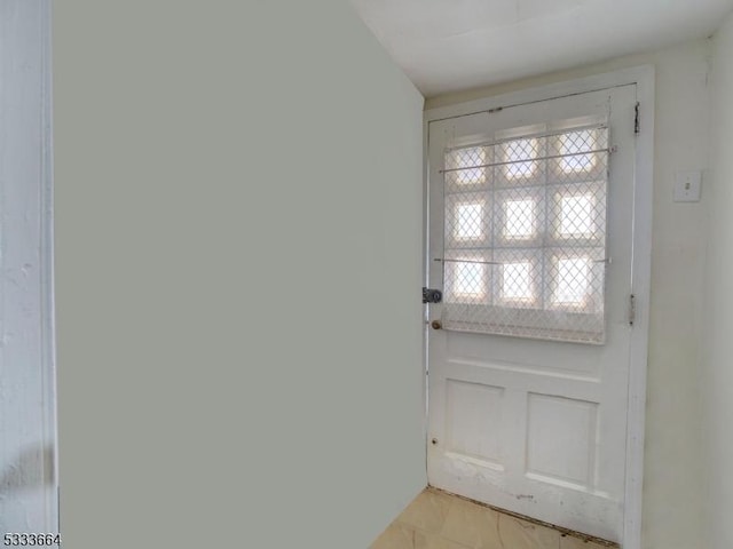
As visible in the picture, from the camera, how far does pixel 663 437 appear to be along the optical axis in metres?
1.28

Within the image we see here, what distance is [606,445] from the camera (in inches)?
54.0

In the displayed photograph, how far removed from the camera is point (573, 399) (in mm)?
1435

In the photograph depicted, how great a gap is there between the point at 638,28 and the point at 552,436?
1.48m

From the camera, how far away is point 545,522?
1.47 m

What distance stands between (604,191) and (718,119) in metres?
0.35

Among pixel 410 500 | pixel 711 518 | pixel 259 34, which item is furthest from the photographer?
pixel 711 518

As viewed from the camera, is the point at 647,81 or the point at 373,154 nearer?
the point at 373,154

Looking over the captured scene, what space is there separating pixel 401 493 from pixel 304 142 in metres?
0.39

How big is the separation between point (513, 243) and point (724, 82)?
771 mm

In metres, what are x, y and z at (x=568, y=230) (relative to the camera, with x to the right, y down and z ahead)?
(0.77, -0.17, 1.38)

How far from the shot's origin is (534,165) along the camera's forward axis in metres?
1.44

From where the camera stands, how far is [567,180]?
1380 millimetres

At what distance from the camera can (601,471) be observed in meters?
1.38

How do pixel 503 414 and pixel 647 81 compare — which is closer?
pixel 647 81

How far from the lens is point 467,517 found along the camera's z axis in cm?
153

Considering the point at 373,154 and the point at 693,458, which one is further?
the point at 693,458

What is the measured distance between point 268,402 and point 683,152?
160 cm

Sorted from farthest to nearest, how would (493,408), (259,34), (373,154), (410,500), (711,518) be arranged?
1. (493,408)
2. (711,518)
3. (410,500)
4. (373,154)
5. (259,34)

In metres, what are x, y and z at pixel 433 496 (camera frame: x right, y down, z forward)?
(0.31, 1.02, 1.66)

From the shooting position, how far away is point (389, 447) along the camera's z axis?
1.28 ft

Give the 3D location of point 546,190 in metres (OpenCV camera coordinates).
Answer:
(0.70, -0.33, 1.42)

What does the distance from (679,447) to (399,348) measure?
1.45 m
